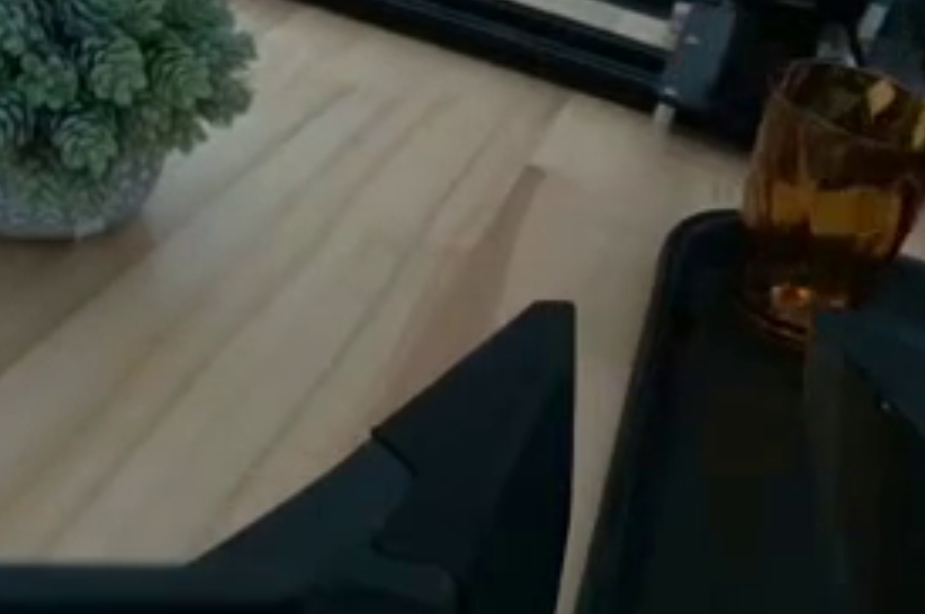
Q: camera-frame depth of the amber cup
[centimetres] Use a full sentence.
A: By my estimate, the amber cup is 47 cm from the camera.
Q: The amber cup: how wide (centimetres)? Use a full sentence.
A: To grasp the amber cup, the gripper must open about 7 cm.
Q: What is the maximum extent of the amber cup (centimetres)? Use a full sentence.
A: At full length, the amber cup measures close to 13 cm.
